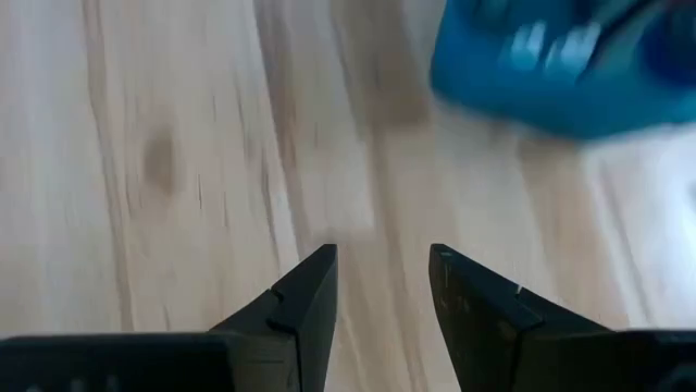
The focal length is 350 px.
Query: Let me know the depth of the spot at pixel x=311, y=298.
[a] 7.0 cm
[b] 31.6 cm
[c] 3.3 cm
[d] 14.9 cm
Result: [a]
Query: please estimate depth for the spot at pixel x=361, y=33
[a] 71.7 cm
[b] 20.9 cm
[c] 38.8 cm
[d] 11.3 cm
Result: [b]
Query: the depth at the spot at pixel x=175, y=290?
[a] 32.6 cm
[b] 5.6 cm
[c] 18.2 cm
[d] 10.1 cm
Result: [c]
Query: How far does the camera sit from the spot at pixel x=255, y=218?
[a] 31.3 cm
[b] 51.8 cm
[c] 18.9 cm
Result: [c]
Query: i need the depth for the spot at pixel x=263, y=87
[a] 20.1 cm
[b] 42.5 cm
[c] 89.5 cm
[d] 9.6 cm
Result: [a]
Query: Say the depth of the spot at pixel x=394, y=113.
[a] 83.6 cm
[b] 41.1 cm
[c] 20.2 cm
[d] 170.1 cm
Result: [c]
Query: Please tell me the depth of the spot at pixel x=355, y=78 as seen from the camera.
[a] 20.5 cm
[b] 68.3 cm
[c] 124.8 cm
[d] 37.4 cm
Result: [a]
